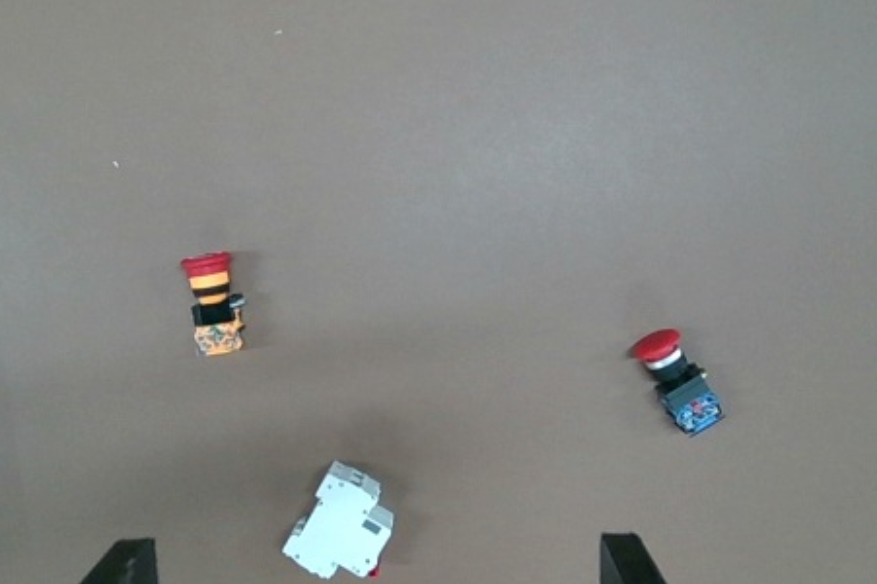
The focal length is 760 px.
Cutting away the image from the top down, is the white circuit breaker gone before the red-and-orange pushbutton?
no
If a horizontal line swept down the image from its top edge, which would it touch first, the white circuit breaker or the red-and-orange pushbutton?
the red-and-orange pushbutton
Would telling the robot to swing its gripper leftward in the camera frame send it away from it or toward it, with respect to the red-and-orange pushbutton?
toward it
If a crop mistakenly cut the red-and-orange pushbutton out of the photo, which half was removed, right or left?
left
